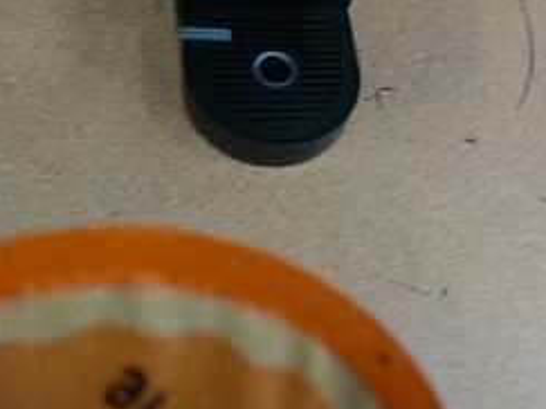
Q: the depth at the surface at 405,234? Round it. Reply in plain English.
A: The range from the camera to the surface at 405,234 is 0.44 m.
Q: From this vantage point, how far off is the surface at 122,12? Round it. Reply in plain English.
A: The distance between the camera and the surface at 122,12 comes out to 0.48 m.
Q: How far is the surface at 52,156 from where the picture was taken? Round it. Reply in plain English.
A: The camera is separated from the surface at 52,156 by 0.43 m.
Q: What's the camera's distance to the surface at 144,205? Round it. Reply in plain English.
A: The surface at 144,205 sits 0.42 m from the camera.
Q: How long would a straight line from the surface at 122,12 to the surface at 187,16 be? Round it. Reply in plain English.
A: The real-world distance between the surface at 122,12 and the surface at 187,16 is approximately 0.06 m.
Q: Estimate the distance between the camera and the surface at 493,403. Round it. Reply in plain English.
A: The camera depth at the surface at 493,403 is 0.41 m.
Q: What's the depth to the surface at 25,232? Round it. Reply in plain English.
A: The surface at 25,232 lies at roughly 0.41 m from the camera.
